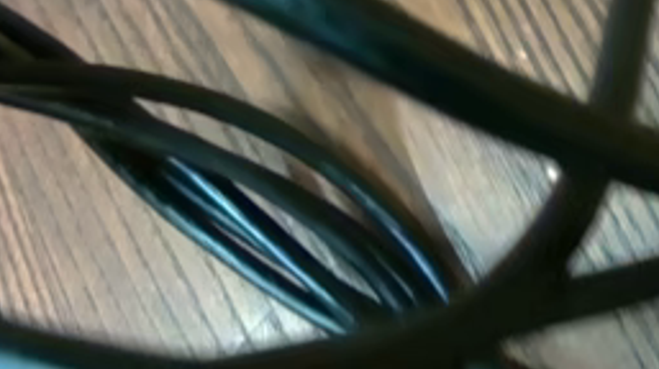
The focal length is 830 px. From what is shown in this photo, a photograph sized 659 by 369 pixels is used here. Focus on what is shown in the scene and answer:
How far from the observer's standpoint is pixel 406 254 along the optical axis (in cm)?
14.9

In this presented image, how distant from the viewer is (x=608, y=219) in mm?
131

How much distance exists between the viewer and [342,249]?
152mm

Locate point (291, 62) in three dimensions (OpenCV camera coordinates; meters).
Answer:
(-0.007, -0.024, 0.171)

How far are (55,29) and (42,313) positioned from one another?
0.067m

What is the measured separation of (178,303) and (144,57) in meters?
0.054

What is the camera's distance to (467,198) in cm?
14.6

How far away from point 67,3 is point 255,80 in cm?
6.0

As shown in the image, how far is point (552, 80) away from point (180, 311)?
0.307ft

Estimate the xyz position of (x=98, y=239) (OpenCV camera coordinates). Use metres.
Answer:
(-0.051, 0.013, 0.200)

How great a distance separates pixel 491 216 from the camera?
0.143m

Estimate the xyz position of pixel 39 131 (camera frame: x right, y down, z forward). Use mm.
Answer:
(-66, -12, 213)

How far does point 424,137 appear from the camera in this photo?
15.2 cm

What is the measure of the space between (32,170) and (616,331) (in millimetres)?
146

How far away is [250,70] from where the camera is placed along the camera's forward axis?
0.177 m

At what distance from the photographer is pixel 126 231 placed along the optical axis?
0.638ft

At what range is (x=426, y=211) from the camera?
5.93 inches
